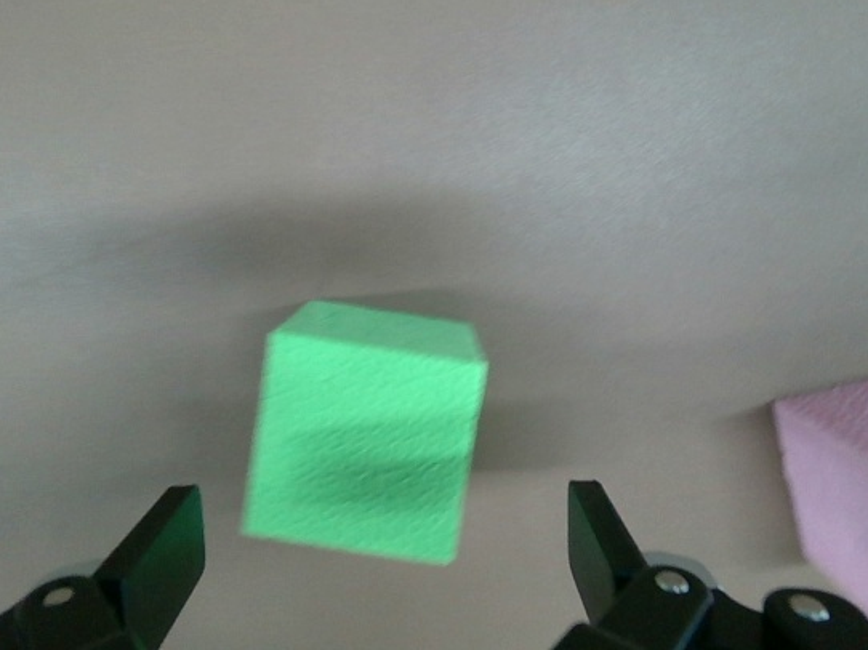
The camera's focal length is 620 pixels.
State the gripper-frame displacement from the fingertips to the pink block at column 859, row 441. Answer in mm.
147 millimeters to the right, 2 millimeters up, 28 millimeters forward

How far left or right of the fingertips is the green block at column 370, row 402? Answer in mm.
5 millimeters to the left

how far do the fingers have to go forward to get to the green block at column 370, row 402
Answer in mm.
approximately 12 millimeters

